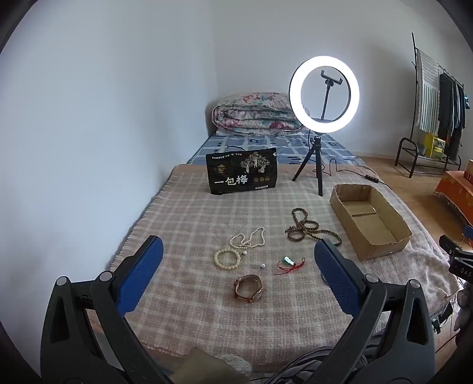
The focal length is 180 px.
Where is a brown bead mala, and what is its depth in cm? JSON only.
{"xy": [299, 228], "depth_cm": 44.7}
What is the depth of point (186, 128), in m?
0.931
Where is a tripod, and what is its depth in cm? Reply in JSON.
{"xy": [330, 81], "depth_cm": 43.4}
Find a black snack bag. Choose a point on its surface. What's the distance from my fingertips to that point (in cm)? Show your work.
Where the fingertips would meet: at (236, 233), depth ≈ 13.1 cm
Black snack bag: at (239, 171), depth ≈ 60.7 cm
Forward = object depth - fingertip depth = 60.7 - 13.1 = 47.6 cm
Right of the fingertips ≈ 0.7 cm
Down from the fingertips ≈ -8.5 cm
Straight-line distance = sqrt(forward^2 + right^2 + down^2) = sqrt(47.6^2 + 0.7^2 + (-8.5)^2) = 48.4 cm
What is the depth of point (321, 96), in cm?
159.6
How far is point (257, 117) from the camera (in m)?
1.311
